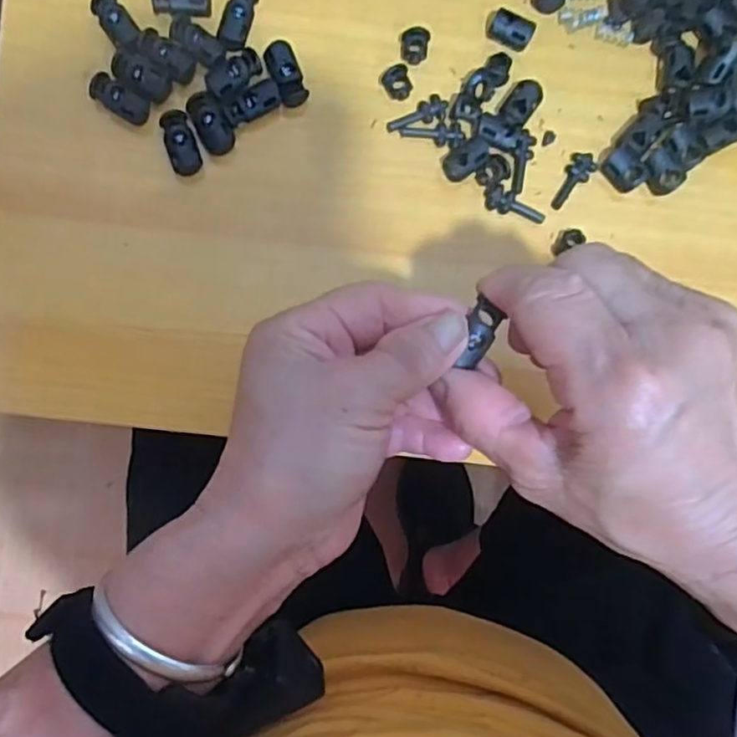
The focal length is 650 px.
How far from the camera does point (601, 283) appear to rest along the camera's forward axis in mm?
213

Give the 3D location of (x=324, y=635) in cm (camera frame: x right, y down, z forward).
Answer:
(-2.3, 13.7, 31.3)

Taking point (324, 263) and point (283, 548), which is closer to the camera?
point (283, 548)

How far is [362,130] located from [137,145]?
0.11 m

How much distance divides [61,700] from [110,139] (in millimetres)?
250

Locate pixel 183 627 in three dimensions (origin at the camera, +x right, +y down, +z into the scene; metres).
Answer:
(-0.061, 0.086, 0.197)

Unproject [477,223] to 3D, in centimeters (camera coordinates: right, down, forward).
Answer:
(4.9, -6.6, 32.9)

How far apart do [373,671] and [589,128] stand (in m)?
0.28

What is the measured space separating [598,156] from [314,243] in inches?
5.58

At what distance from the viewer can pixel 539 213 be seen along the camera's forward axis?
0.33 meters

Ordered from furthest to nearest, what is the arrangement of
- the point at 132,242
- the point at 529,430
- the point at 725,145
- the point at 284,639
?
the point at 725,145, the point at 132,242, the point at 284,639, the point at 529,430

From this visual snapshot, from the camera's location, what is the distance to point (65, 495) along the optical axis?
76.8cm

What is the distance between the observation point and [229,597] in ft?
0.65

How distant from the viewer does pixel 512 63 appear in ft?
1.12

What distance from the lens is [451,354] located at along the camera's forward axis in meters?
0.24

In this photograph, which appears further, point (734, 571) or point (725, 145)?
point (725, 145)

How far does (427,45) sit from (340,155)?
0.06m

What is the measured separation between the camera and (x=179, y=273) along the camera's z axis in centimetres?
30.7

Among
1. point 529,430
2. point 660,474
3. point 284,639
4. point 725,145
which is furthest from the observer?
point 725,145

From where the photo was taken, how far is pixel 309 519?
20.0cm

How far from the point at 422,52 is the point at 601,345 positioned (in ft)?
0.66

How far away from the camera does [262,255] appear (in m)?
0.32
